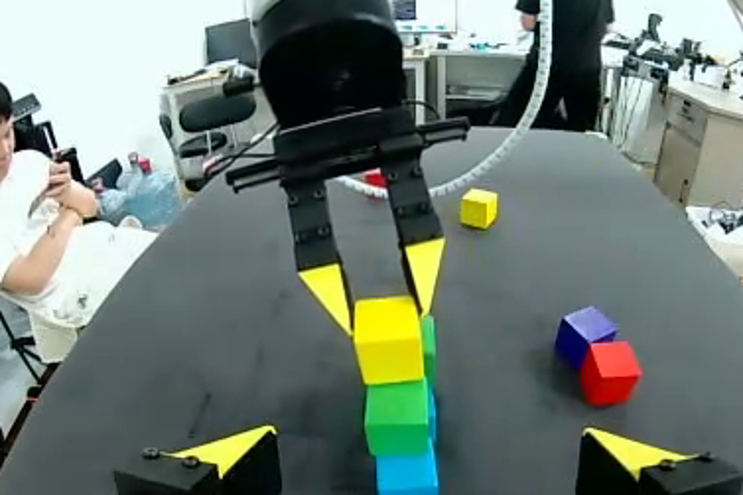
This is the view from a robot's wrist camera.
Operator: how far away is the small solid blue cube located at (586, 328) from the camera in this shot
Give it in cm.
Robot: Roughly 27.3 cm.
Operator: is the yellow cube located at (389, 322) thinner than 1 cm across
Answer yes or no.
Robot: no
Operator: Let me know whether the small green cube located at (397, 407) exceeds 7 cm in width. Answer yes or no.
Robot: no
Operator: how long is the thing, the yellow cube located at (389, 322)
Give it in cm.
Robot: Roughly 4.1 cm.
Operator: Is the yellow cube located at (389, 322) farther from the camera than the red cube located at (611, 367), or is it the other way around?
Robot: The red cube lies farther out.
